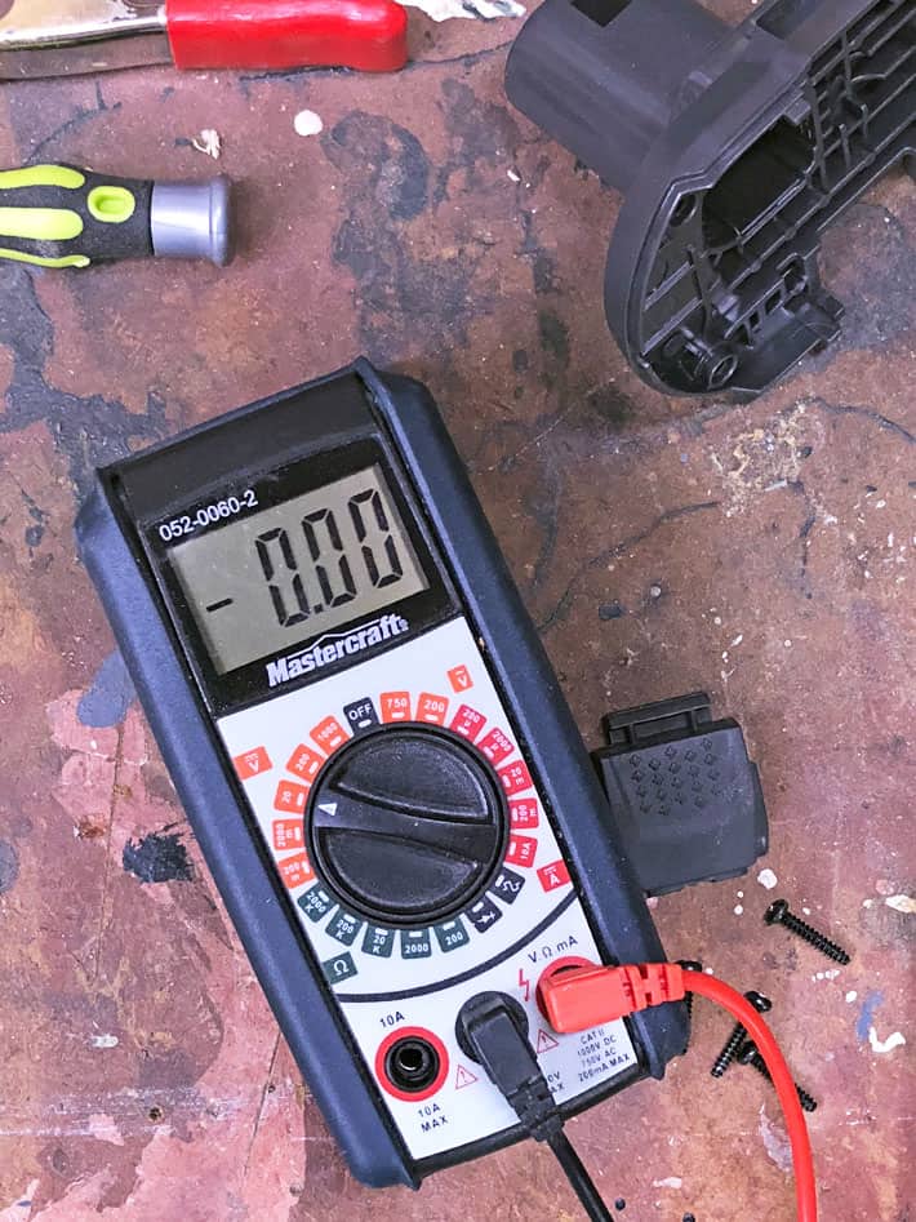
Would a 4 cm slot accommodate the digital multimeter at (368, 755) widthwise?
no

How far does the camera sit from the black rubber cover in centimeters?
about 38.6 cm

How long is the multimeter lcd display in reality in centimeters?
about 4.6 cm

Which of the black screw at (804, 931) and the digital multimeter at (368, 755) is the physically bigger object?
the digital multimeter

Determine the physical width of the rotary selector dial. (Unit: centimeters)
about 4.1 cm

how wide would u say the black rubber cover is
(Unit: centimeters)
about 3.2 cm

